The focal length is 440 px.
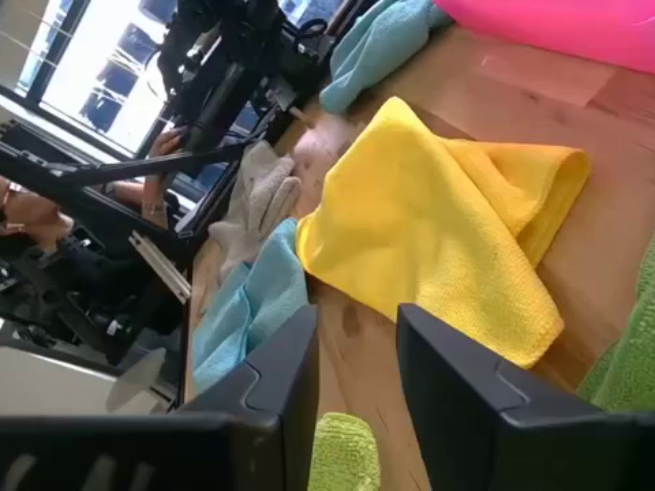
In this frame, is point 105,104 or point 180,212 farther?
point 105,104

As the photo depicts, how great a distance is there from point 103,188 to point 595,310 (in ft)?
2.321

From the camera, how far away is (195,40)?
0.651 m

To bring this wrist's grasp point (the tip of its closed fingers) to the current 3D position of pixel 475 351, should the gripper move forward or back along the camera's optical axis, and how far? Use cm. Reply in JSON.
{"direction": "back", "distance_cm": 3.0}

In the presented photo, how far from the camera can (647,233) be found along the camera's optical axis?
191 mm

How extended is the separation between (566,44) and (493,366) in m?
0.266

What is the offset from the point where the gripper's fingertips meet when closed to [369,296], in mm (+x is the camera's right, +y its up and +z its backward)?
(21, -17, -204)

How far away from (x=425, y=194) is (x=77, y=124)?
2.906m

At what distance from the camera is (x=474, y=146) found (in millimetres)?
278

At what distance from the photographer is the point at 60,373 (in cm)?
217.3

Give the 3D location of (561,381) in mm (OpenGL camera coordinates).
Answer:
(99, -58, -189)

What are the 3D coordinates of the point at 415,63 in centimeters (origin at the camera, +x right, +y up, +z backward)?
(8.8, 18.2, -44.5)

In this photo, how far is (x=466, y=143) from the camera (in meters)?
0.285

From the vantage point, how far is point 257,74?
2.332 ft

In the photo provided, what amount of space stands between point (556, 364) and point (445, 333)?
13.5 cm

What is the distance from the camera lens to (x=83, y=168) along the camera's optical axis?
64.9cm

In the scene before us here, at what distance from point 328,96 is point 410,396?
0.466 meters

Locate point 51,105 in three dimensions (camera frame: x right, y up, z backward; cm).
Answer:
(-163.4, 82.6, -255.8)

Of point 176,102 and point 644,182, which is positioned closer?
point 644,182

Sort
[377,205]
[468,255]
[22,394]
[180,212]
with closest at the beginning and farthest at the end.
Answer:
[468,255], [377,205], [180,212], [22,394]

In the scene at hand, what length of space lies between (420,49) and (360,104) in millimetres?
87

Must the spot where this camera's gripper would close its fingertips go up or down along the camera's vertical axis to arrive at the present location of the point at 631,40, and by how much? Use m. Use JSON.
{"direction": "up", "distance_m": 0.114}

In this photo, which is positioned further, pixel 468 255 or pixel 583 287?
pixel 468 255

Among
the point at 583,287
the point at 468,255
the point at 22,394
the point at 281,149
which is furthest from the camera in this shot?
the point at 22,394

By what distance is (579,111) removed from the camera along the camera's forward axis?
0.252 meters

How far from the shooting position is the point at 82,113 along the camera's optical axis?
2.617m

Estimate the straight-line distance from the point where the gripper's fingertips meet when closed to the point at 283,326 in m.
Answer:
0.026
